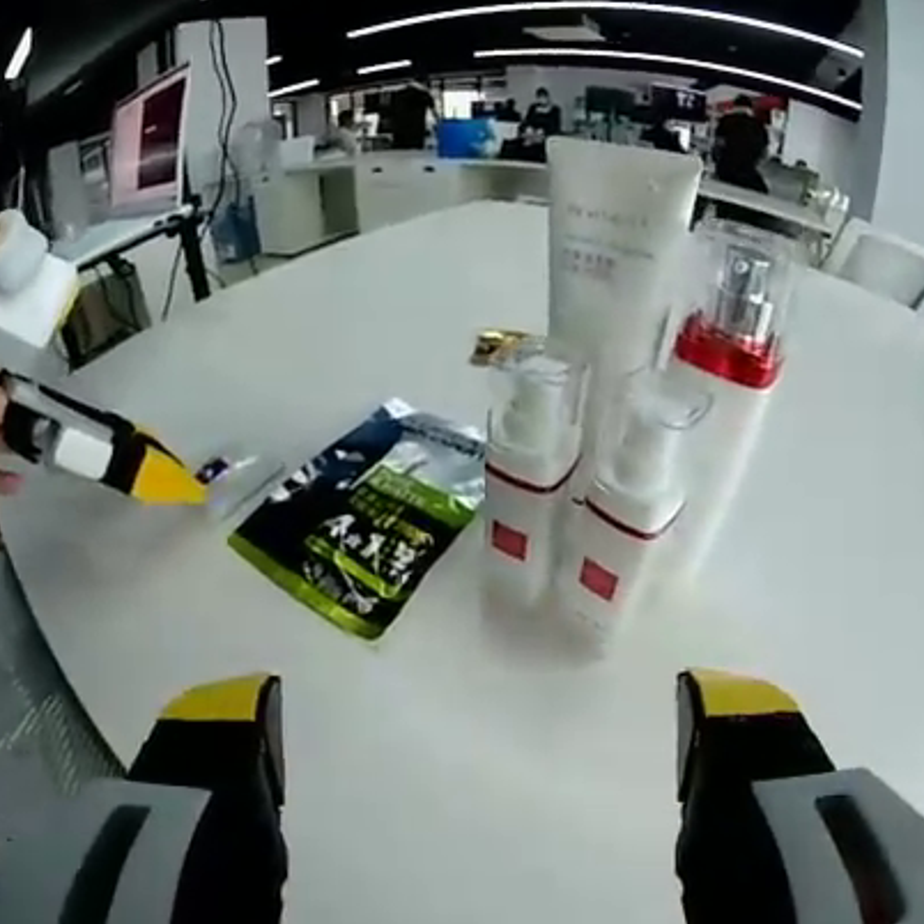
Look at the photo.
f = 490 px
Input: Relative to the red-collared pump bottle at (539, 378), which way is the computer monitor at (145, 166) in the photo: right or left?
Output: left
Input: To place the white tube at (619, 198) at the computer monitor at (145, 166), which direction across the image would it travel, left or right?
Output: left
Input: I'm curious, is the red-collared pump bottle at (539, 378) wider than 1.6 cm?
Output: Yes
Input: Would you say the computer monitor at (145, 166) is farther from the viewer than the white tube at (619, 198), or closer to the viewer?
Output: farther
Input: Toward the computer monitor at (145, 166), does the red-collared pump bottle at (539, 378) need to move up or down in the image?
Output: up
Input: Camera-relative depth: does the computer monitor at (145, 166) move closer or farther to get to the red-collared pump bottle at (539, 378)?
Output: closer
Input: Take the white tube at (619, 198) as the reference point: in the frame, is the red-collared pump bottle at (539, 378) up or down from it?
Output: down
